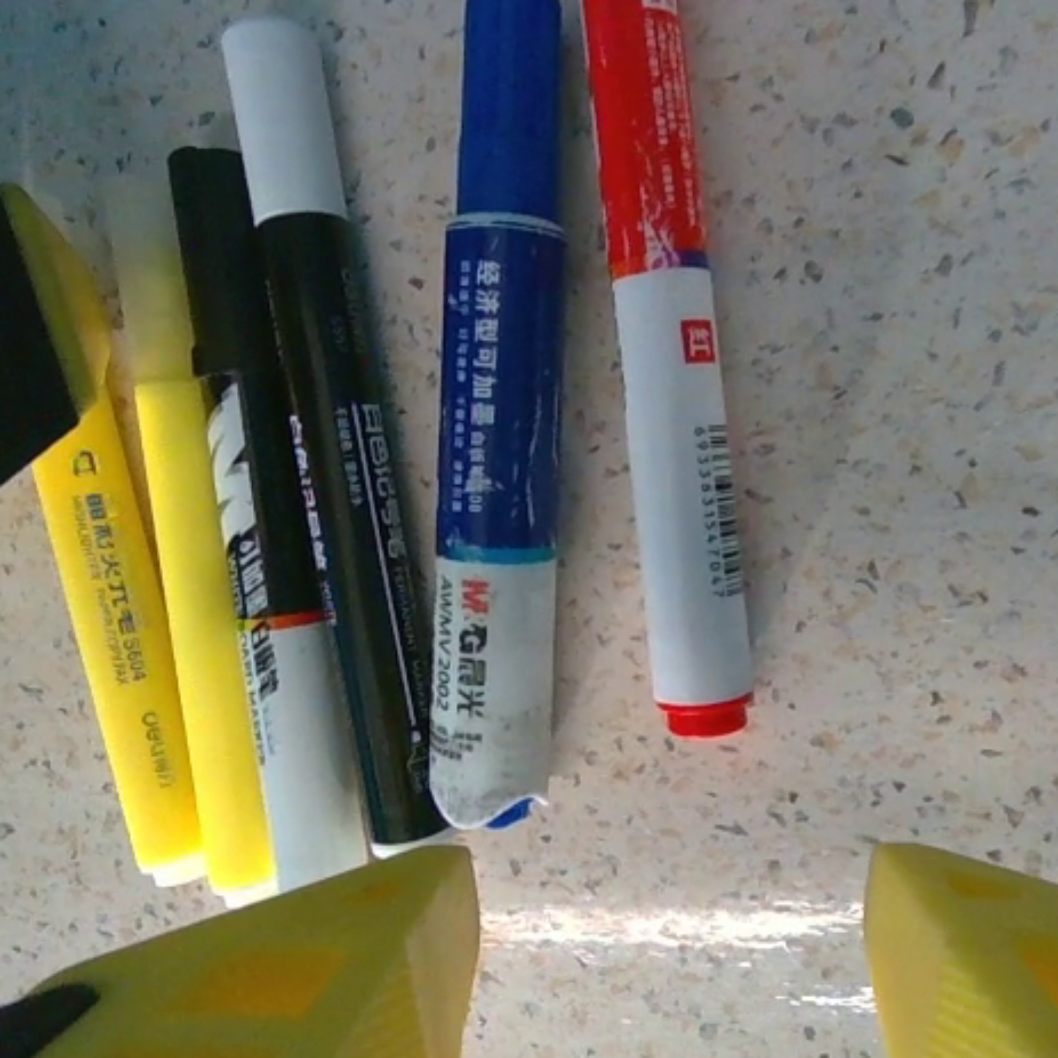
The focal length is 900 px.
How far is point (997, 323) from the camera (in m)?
0.129
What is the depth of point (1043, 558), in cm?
13.1
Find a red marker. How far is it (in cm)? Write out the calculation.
Position in the image: (636, 35)
Opposite edges: (624, 371), (717, 361)
Size in the image = √((717 - 624)² + (371 - 361)²) = 94 px
Physical size ≈ 1.4 cm
Distance from the camera = focal length · physical size / size in the image = 900 · 1.4 / 94 = 13.4 cm
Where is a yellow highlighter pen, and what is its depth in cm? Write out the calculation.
Position in the image: (138, 206)
Opposite edges: (159, 544), (220, 535)
Size in the image = √((220 - 159)² + (544 - 535)²) = 62 px
Physical size ≈ 1.1 cm
Distance from the camera = focal length · physical size / size in the image = 900 · 1.1 / 62 = 16.0 cm
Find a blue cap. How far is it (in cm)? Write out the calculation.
Position in the image: (513, 35)
Opposite edges: (461, 106), (557, 110)
Size in the image = √((557 - 461)² + (110 - 106)²) = 96 px
Physical size ≈ 1.4 cm
Distance from the camera = focal length · physical size / size in the image = 900 · 1.4 / 96 = 13.1 cm
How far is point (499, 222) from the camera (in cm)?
13.0
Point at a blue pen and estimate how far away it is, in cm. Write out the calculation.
Position in the image: (503, 238)
Opposite edges: (442, 411), (558, 414)
Size in the image = √((558 - 442)² + (414 - 411)²) = 116 px
Physical size ≈ 1.7 cm
Distance from the camera = focal length · physical size / size in the image = 900 · 1.7 / 116 = 13.2 cm
